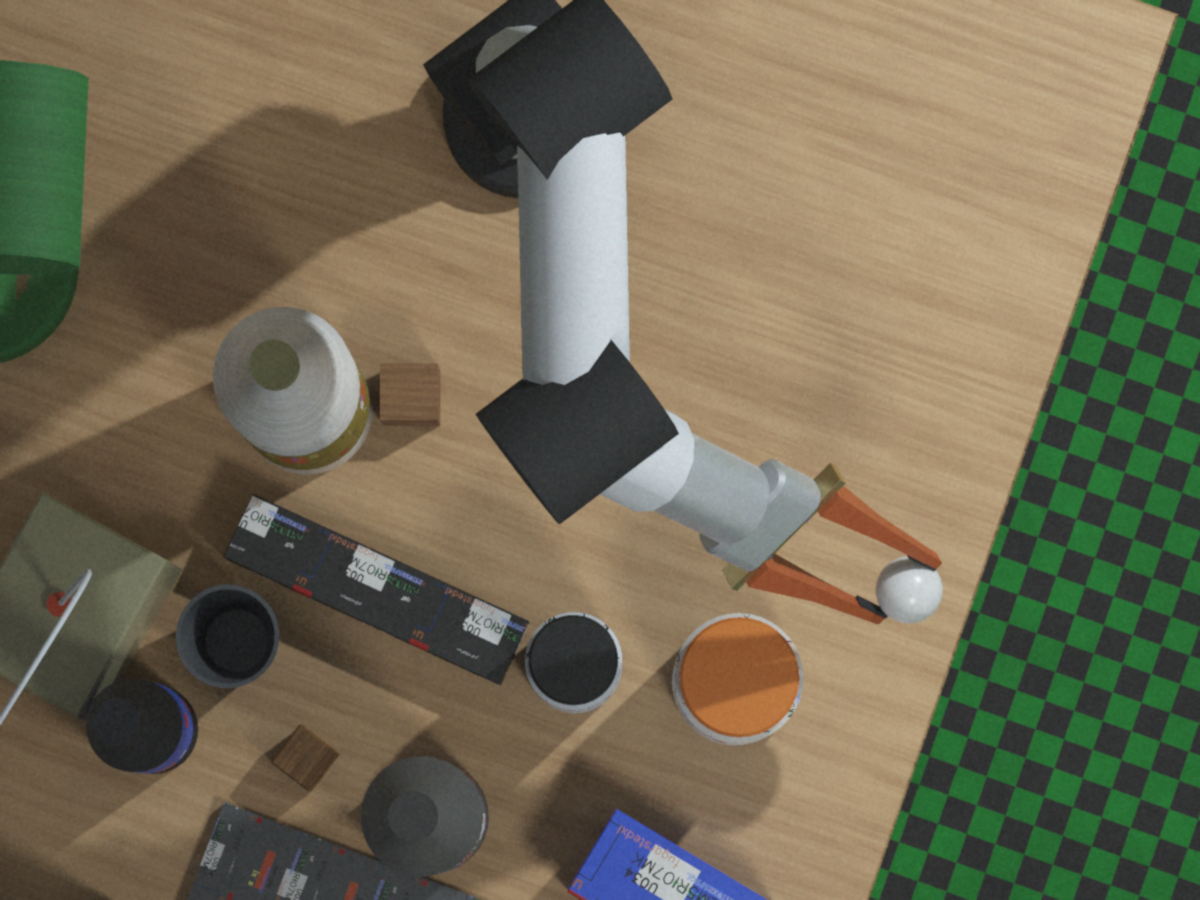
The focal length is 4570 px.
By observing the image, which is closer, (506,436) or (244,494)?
(506,436)

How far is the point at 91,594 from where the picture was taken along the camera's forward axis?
9.767ft

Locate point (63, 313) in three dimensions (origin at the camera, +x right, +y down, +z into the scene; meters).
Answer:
(-0.362, -0.092, 3.087)

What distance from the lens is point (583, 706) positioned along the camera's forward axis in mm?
2970

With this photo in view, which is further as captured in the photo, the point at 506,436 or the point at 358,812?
the point at 358,812

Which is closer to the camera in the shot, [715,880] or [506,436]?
[506,436]

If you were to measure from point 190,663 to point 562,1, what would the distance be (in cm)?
52.0

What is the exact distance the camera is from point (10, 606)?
2977 millimetres

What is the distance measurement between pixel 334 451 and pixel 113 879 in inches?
13.20

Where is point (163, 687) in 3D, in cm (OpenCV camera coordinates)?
(-28.5, 15.5, 298.3)

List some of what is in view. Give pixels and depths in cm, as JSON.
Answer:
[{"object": "jar", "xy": [573, 662], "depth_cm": 295.4}, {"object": "bottle", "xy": [424, 816], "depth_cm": 277.5}]

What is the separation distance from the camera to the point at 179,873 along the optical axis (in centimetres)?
307.3

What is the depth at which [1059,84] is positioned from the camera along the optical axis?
311.4 centimetres

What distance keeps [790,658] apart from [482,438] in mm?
283

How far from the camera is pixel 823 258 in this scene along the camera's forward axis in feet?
10.188

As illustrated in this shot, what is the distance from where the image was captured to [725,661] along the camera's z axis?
2959mm

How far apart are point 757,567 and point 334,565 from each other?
0.350 meters

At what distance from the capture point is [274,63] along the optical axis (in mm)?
3117
